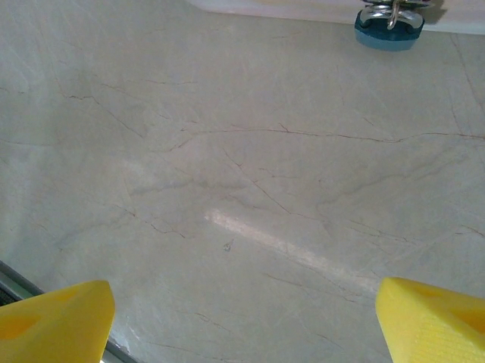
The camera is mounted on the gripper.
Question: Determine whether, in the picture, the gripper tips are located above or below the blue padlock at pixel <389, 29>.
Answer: Below

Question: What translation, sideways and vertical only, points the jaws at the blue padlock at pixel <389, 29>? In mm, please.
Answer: 50 mm to the right, 75 mm up

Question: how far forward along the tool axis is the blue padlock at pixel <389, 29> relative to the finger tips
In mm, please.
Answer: About 47 mm

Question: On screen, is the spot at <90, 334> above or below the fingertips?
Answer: Below

